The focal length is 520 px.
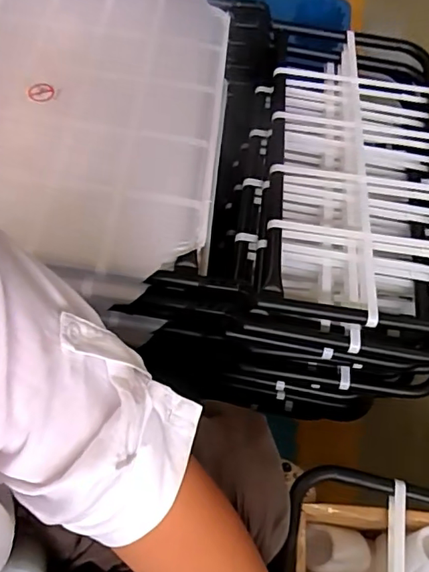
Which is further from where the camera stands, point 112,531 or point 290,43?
point 290,43

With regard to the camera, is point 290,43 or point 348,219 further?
point 290,43

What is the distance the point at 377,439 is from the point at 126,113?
0.840m

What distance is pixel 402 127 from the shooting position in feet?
2.741

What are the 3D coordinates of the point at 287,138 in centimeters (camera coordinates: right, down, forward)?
(10.9, -22.3, 79.9)

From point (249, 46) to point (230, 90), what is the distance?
91 mm

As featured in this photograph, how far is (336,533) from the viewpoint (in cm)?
65.7

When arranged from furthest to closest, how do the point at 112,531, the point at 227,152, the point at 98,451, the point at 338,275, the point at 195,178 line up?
the point at 227,152
the point at 338,275
the point at 195,178
the point at 112,531
the point at 98,451

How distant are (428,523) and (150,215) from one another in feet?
1.604

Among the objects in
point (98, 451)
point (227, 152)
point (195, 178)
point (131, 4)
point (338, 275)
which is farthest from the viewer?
point (227, 152)

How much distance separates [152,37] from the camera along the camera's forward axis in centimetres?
78.6

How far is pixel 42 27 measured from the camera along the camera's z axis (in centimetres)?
77.9

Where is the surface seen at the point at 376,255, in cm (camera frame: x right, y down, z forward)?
(21.7, -4.1, 72.1)

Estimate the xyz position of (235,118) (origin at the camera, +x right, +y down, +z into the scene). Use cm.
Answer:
(3.8, -31.7, 99.0)

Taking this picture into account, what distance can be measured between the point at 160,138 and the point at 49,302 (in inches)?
16.75

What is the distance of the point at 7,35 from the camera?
2.496 feet

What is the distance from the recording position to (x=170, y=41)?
791mm

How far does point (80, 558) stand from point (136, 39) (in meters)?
0.708

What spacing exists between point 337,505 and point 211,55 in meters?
0.646

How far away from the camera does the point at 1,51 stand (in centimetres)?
74.3

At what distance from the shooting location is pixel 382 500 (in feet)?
2.037

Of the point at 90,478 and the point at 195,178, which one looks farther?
the point at 195,178

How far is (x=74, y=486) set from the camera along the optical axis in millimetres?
312
